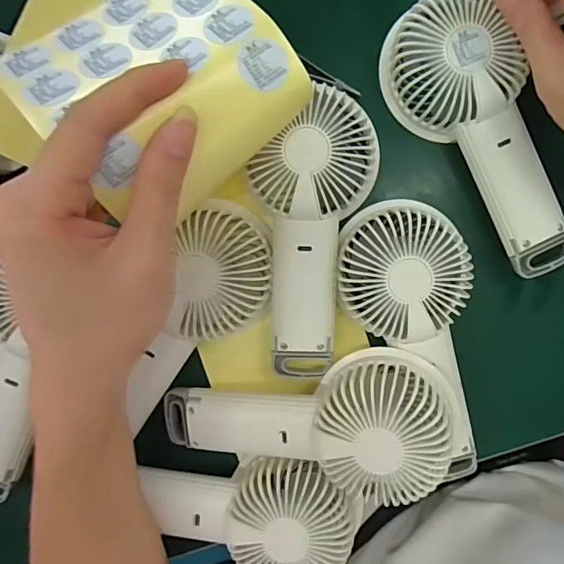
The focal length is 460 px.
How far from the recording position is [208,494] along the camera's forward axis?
306 millimetres

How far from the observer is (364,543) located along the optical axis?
1.231ft

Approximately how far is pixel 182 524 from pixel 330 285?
0.581ft

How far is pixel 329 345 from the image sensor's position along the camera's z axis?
11.63 inches

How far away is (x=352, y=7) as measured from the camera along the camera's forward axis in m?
0.321

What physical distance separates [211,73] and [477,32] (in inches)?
6.16

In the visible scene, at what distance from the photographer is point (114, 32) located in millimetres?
223

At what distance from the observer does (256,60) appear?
8.18 inches

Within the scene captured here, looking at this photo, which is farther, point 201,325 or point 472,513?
point 472,513

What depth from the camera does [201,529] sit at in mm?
304

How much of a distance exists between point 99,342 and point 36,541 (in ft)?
0.471

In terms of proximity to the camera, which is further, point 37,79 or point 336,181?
point 336,181

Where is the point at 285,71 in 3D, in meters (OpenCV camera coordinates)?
(0.002, -0.099, 0.212)

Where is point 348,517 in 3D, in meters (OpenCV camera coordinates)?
(0.043, 0.145, 0.288)

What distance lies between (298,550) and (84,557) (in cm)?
12.0

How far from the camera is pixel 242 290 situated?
0.284 m

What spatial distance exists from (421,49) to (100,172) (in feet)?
0.627

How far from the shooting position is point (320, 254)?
279mm

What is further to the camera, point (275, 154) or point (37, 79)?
point (275, 154)

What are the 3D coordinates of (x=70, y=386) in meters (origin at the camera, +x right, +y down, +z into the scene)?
(-0.091, 0.045, 0.215)

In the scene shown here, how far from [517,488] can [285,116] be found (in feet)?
1.083

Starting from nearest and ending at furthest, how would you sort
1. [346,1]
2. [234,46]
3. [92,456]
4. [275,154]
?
[234,46], [92,456], [275,154], [346,1]

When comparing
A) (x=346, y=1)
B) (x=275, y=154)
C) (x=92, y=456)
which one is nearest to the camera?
(x=92, y=456)
